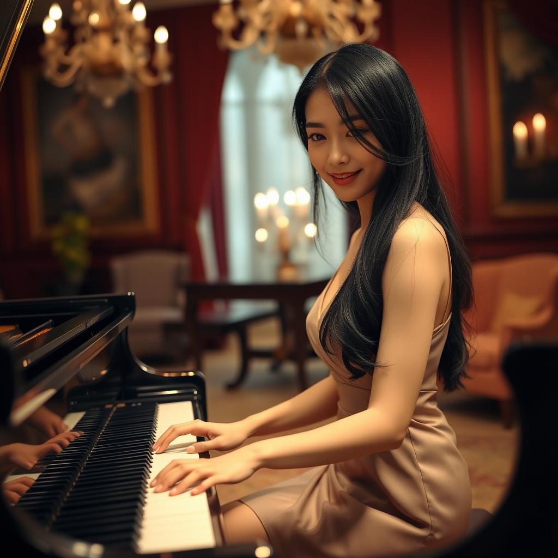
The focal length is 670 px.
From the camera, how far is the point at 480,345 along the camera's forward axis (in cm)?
454

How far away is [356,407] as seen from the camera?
5.04ft

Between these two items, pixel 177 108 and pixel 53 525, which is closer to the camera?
pixel 53 525

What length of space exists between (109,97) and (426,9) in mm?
3702

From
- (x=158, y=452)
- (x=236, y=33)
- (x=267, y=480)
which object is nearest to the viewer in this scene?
(x=158, y=452)

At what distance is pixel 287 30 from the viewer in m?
4.34

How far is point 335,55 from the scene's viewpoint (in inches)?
59.3

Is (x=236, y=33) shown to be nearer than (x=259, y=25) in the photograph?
No

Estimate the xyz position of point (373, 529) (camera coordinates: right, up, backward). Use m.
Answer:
(0.20, -0.52, -1.38)

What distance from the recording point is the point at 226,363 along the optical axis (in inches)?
283

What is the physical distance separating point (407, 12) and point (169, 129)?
2.99 metres

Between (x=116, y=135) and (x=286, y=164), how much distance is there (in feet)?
6.76

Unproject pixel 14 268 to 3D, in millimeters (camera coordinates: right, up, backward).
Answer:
(-3266, 125, -8250)

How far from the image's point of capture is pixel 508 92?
6887 millimetres

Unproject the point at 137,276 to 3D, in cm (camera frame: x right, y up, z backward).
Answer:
(-159, 3, -748)

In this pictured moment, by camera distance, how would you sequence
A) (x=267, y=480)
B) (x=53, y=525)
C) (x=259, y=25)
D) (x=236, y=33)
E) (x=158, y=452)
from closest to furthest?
(x=53, y=525), (x=158, y=452), (x=267, y=480), (x=259, y=25), (x=236, y=33)

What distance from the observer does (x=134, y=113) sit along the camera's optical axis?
26.0 ft

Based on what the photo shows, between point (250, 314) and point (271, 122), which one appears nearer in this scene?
point (250, 314)

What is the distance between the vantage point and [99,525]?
1.02 metres

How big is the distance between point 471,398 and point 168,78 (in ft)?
12.0

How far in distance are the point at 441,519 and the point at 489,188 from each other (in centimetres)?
611

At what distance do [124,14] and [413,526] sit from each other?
4667 millimetres

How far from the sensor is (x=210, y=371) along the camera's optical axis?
6781 millimetres
